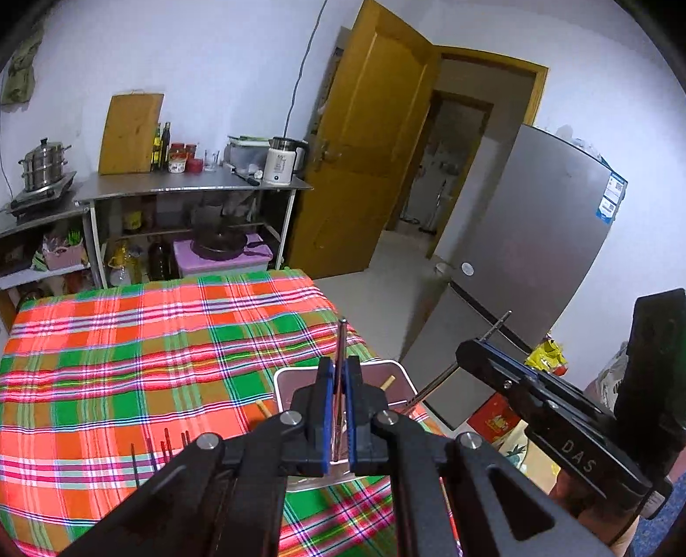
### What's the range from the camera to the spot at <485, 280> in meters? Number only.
0.988

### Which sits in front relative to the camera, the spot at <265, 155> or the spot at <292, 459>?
spot at <292, 459>

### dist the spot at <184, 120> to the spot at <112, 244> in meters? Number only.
0.764

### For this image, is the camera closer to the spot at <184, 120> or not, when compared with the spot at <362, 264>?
yes

